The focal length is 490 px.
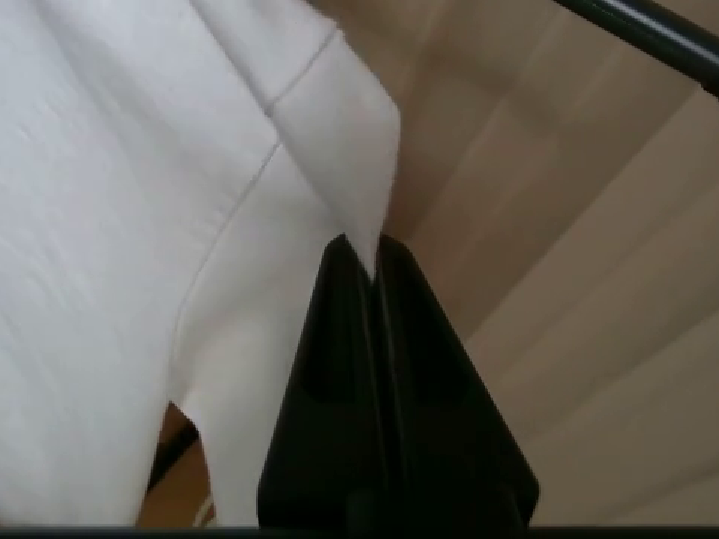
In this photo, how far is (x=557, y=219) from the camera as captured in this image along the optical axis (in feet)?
1.95

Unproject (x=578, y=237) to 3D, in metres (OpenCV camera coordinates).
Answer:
(0.262, -0.038, 0.596)

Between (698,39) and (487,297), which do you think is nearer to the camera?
(698,39)

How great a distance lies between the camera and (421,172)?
636mm

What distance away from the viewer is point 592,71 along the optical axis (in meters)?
0.49

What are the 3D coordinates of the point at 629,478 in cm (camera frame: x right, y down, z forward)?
(42.9, 33.3, 78.7)

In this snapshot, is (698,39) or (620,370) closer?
(698,39)

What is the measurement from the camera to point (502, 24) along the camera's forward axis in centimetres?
49.8

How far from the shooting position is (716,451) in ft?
2.26

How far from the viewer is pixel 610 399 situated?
71.4 centimetres

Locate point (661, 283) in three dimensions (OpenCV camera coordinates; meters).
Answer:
(0.353, 0.017, 0.585)

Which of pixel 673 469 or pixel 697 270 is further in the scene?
pixel 673 469

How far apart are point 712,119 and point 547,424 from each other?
0.51 metres

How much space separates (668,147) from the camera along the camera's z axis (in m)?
0.50

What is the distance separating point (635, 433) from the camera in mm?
730

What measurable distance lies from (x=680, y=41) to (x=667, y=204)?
1.154 feet

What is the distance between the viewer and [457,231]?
66.3 centimetres

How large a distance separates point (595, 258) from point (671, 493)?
0.44 m

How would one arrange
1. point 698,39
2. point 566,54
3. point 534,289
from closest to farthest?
point 698,39 → point 566,54 → point 534,289

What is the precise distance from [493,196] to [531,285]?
0.14 m

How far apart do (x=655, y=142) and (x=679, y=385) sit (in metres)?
0.34

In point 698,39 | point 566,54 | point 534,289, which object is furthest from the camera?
point 534,289

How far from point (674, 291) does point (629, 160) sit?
0.17m
